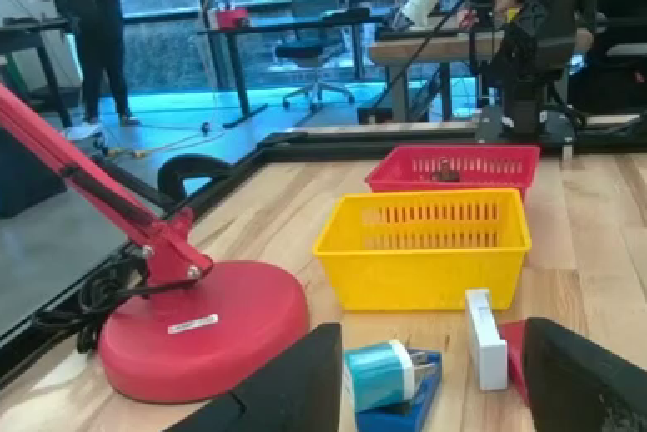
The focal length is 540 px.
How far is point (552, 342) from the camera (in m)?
0.092
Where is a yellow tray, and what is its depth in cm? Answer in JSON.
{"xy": [402, 256], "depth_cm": 37.1}
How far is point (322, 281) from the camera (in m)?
0.464
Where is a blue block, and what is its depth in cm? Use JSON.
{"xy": [394, 422], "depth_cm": 29.0}
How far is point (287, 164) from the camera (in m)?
0.780
